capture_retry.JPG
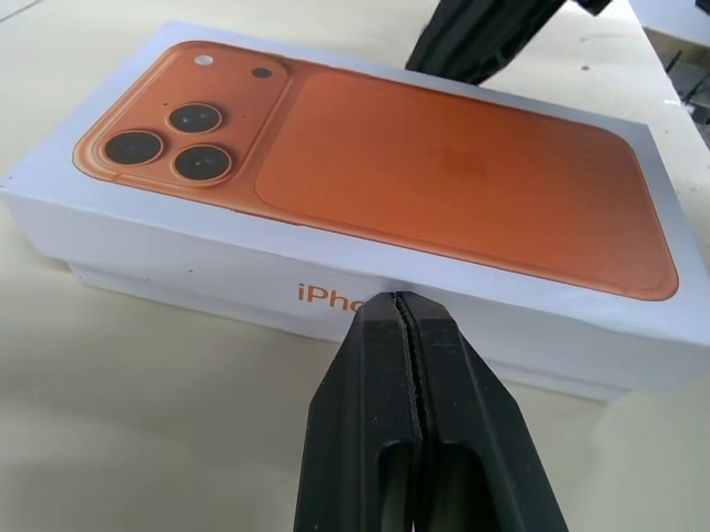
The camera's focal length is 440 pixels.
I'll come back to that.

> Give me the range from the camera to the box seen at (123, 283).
It's about 130 mm away.
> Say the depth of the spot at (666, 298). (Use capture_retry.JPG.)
It's roughly 98 mm from the lens.
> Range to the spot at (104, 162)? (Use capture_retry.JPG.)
The camera is 107 mm from the spot at (104, 162).
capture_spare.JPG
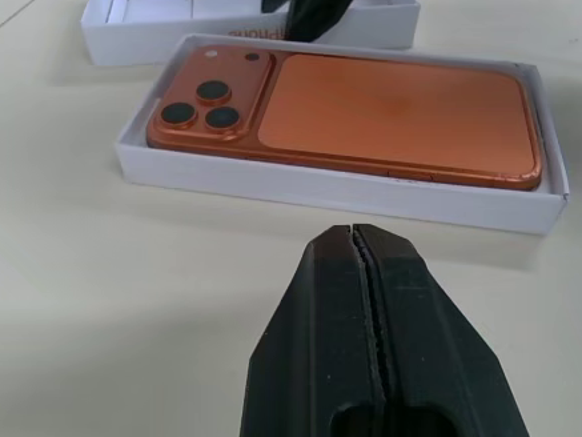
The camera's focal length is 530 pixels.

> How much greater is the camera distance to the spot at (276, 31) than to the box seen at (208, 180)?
Estimated 68 mm.
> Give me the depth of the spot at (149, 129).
Close to 211 mm.
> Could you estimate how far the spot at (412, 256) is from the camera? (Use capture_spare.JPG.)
The spot at (412, 256) sits about 78 mm away.
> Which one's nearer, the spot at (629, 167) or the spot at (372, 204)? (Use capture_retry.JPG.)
The spot at (372, 204) sits closer.
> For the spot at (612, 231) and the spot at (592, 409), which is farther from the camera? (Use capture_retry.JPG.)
Farther: the spot at (592, 409)
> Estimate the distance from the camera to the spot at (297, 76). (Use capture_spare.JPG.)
I'd say 230 mm.
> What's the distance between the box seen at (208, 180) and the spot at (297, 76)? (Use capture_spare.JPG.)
Roughly 63 mm.
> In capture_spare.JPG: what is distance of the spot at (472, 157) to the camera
It's 192 mm away.
